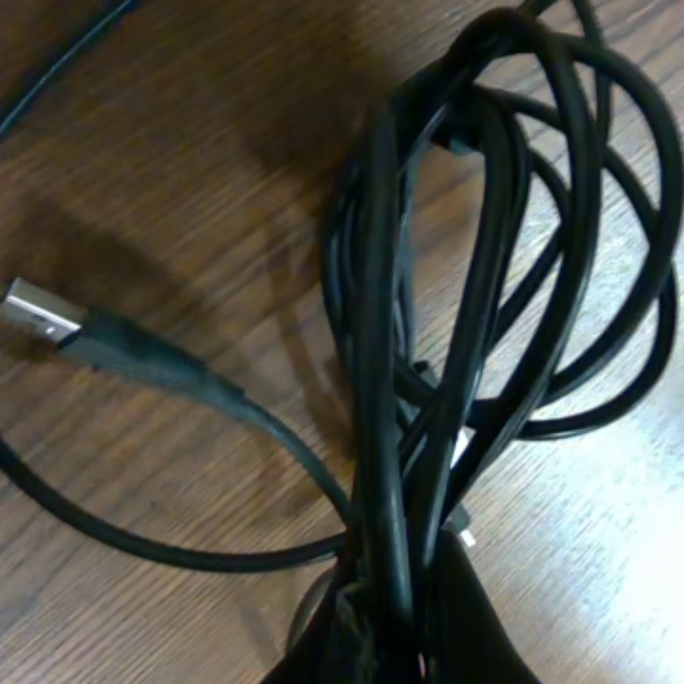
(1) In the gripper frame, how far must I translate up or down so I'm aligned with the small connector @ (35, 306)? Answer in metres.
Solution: 0.026 m up
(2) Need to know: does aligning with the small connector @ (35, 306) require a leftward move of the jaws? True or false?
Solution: True
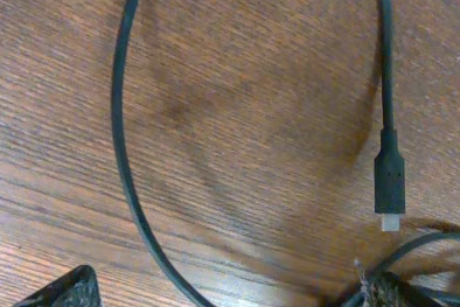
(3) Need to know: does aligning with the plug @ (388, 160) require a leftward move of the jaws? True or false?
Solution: False
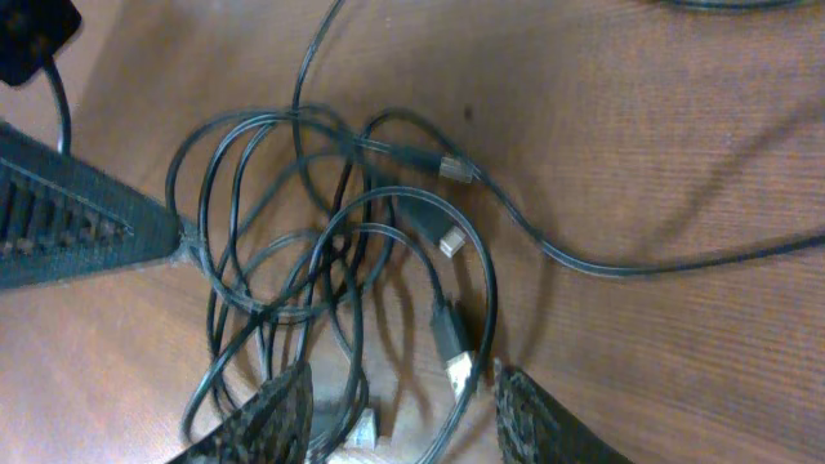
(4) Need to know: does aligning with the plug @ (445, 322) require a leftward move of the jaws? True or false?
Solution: False
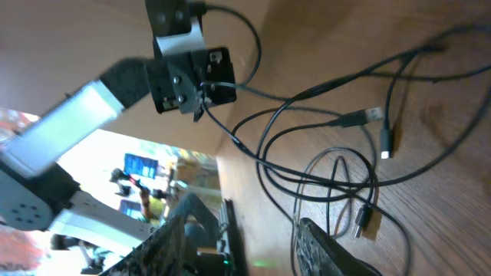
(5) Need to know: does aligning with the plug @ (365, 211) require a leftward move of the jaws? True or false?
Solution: False
